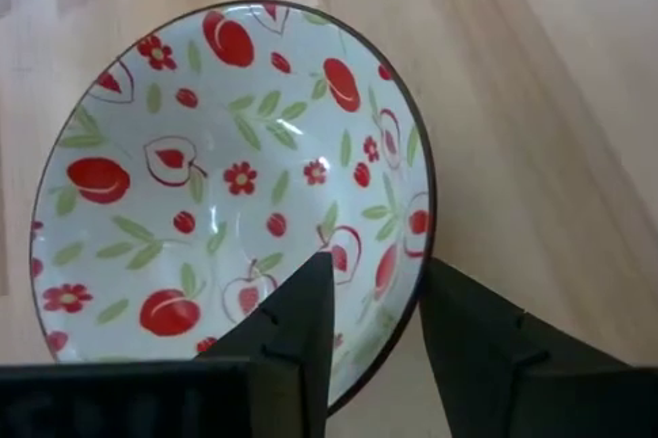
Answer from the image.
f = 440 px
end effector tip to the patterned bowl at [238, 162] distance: 83 millimeters
